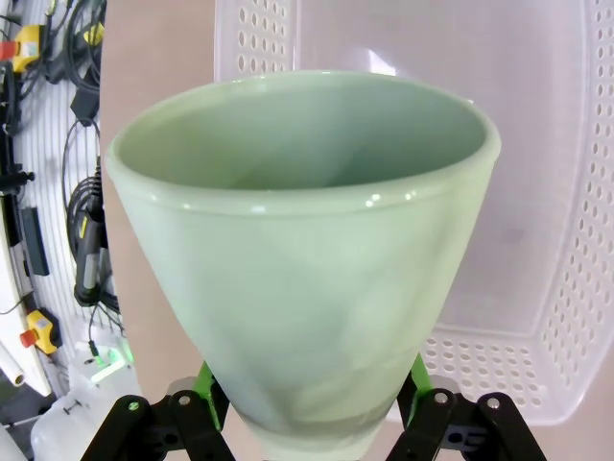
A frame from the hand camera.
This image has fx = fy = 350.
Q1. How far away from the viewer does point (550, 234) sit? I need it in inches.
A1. Approximately 7.7 in.

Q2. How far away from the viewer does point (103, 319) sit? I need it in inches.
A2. Approximately 22.6 in.

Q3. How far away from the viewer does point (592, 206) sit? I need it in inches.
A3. Approximately 6.6 in.

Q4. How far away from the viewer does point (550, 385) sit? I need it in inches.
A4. Approximately 6.8 in.

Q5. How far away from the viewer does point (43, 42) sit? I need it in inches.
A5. Approximately 16.4 in.

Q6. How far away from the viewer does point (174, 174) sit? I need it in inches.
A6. Approximately 3.6 in.

